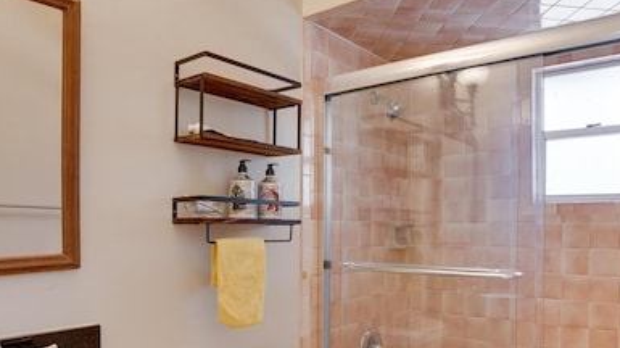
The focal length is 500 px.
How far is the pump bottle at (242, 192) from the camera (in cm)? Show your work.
Edges: (241, 159), (242, 218)
Actual size ≈ 19.6 cm
Apparent size = √((242 - 241)² + (218 - 159)²) = 59 px
Distance from the camera = focal length · actual size / apparent size = 500 · 19.6 / 59 = 166.1 cm
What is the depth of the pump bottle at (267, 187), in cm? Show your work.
Edges: (269, 163), (270, 218)
Actual size ≈ 19.3 cm
Apparent size = √((270 - 269)² + (218 - 163)²) = 55 px
Distance from the camera = focal length · actual size / apparent size = 500 · 19.3 / 55 = 175.5 cm
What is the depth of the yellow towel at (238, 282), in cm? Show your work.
Edges: (238, 237), (238, 328)
Actual size ≈ 28.9 cm
Apparent size = 328 - 237 = 91 px
Distance from the camera = focal length · actual size / apparent size = 500 · 28.9 / 91 = 158.8 cm
